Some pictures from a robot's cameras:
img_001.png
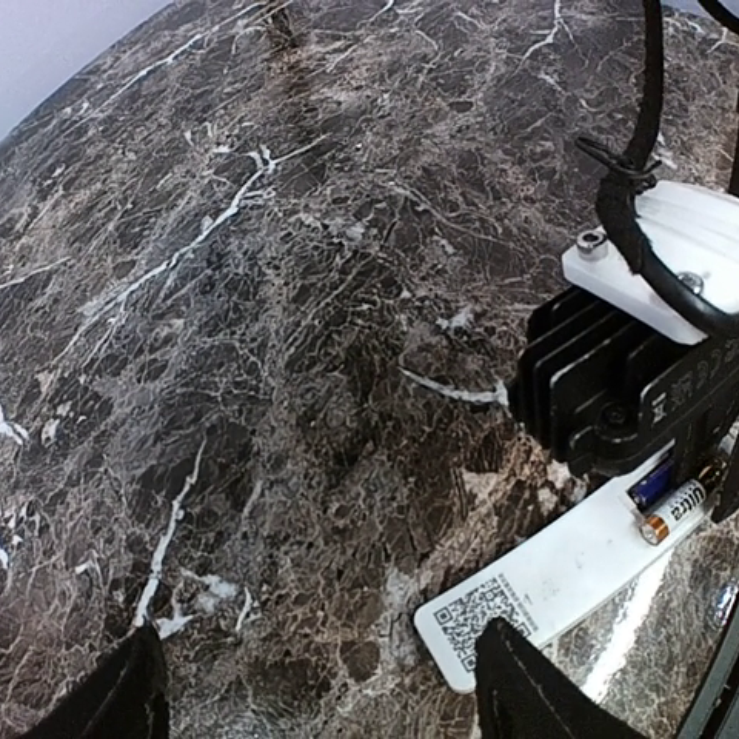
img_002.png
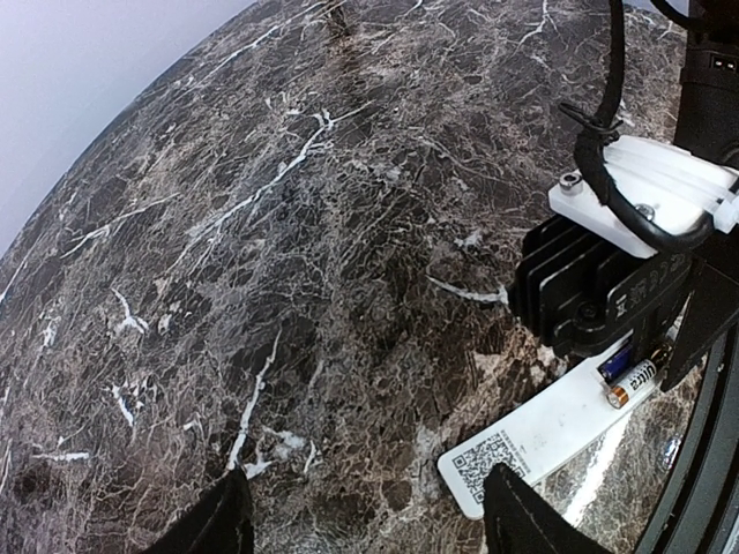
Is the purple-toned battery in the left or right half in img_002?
Right.
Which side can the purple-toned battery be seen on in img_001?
Right.
